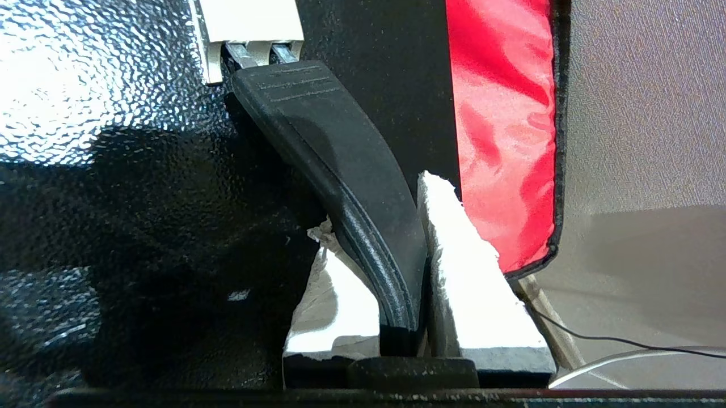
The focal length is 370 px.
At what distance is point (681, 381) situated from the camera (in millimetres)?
405

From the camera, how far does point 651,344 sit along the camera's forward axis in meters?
0.400
